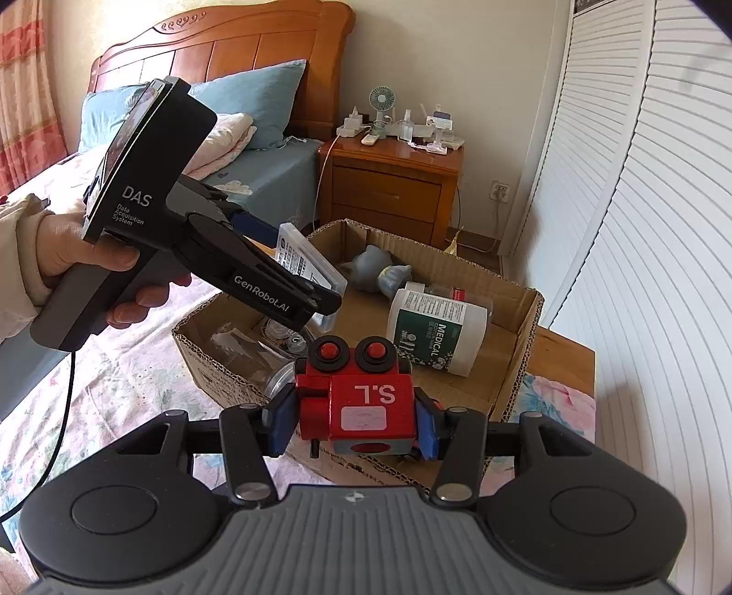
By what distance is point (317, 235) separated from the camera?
377 mm

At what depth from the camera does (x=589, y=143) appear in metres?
0.639

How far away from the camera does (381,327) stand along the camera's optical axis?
0.356 meters

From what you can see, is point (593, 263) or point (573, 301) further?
point (573, 301)

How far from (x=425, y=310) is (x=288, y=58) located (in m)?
1.297

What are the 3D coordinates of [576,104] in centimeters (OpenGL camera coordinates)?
(69.0, 65.4, -74.1)

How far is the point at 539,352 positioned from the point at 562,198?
0.753 m

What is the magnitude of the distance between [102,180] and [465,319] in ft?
0.882

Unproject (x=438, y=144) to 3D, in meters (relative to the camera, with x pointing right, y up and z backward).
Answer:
(0.305, 0.614, -1.105)

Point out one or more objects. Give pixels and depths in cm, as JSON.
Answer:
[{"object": "red toy", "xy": [362, 398], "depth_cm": 12.3}]

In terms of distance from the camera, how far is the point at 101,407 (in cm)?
26.9

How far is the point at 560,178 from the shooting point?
2.936 ft

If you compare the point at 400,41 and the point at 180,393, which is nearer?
the point at 180,393

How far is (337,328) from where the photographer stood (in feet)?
1.149

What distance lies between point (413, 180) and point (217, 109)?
77.2cm

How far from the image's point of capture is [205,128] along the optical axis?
0.398ft

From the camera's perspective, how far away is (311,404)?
12.7cm

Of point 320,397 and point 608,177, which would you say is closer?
point 320,397
